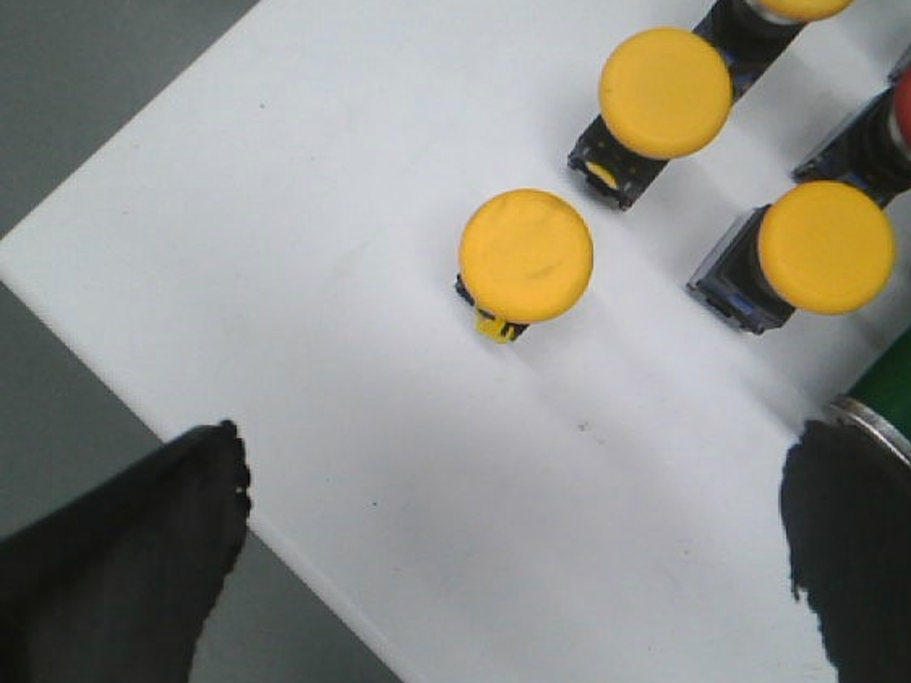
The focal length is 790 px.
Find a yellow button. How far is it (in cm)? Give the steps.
Location: (665, 91)
Opposite edges: (600, 93), (731, 93)
Apparent size = 731 − 600 = 131 px
True size ≈ 3.8 cm
Distance from the camera = focal length × true size / apparent size = 790 × 3.8 / 131 = 22.9 cm
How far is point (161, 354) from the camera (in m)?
0.29
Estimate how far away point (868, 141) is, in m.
0.26
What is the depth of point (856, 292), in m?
0.22
